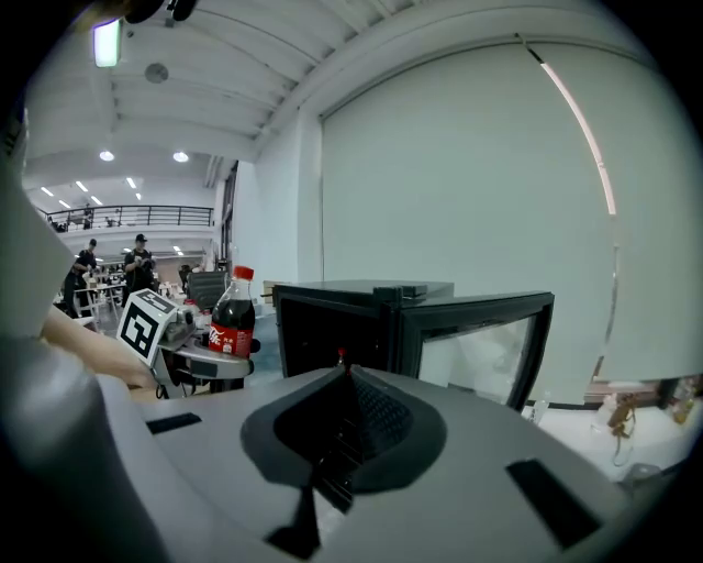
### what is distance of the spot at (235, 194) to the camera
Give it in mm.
Estimated at 2391 mm.

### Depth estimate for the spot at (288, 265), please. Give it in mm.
About 1236 mm.

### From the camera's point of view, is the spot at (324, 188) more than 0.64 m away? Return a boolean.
True

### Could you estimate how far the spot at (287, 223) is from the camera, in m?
Approximately 1.210 m.

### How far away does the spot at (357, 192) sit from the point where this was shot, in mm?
Somewhere near 1022 mm.

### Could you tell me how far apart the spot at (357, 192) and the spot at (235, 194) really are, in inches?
Close to 106.1 in.

